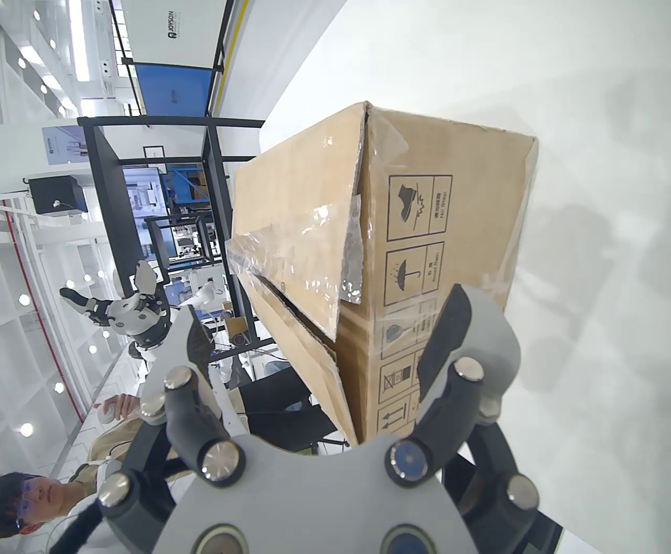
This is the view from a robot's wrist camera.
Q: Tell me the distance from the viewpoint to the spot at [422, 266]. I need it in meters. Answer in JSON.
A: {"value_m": 0.151}
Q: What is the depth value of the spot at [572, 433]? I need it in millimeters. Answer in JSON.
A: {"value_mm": 196}
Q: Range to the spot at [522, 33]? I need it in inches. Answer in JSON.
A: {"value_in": 6.4}
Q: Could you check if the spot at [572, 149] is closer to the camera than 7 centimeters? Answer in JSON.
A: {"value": false}
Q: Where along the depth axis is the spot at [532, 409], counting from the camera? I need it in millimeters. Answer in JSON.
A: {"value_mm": 224}
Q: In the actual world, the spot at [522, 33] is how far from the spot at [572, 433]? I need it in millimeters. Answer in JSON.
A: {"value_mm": 323}
